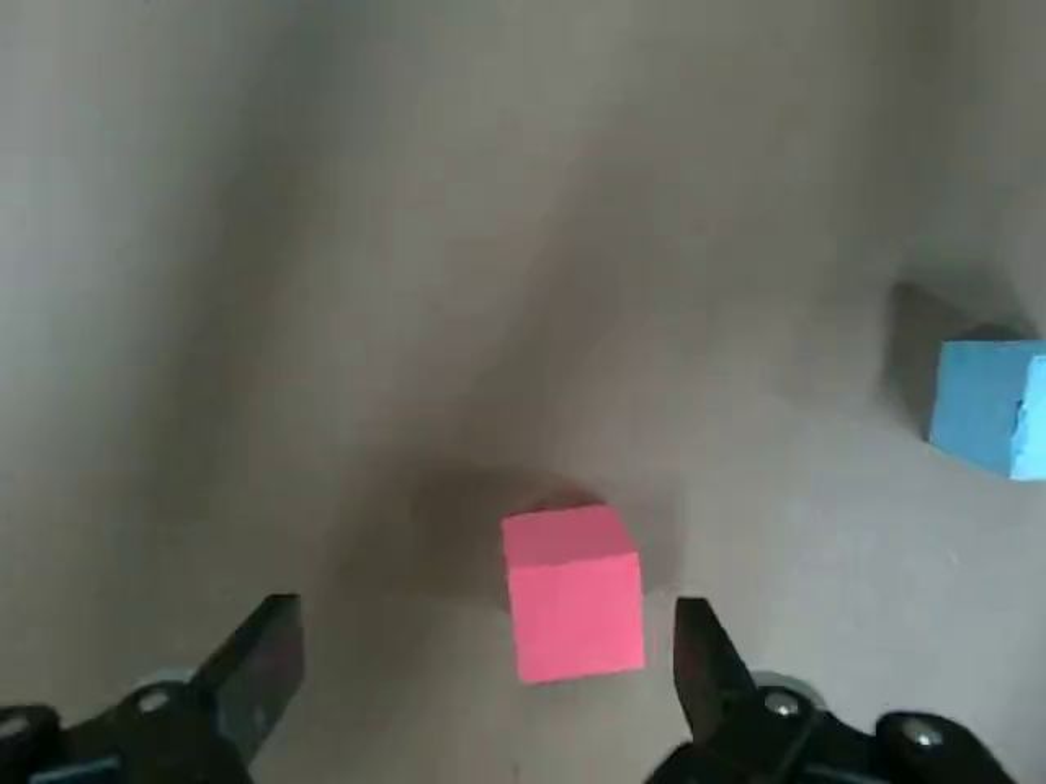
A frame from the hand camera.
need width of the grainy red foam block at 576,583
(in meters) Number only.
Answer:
0.057
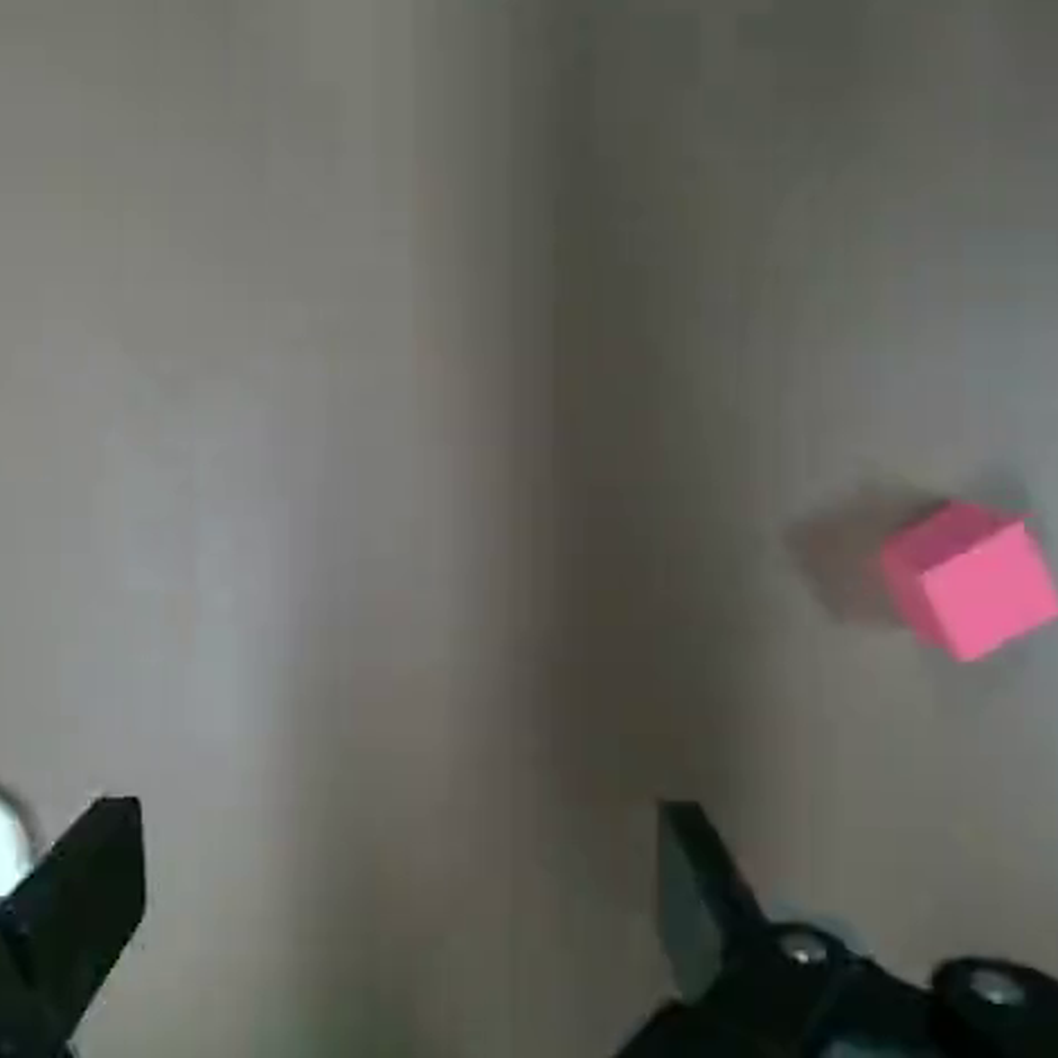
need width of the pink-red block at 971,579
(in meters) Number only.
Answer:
0.085
